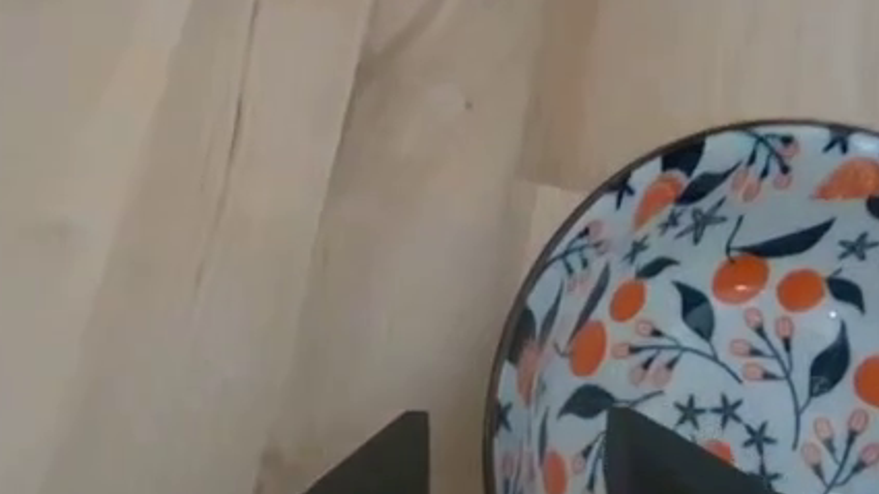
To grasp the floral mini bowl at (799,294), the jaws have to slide right.
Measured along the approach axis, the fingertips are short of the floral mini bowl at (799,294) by 4.8 centimeters.
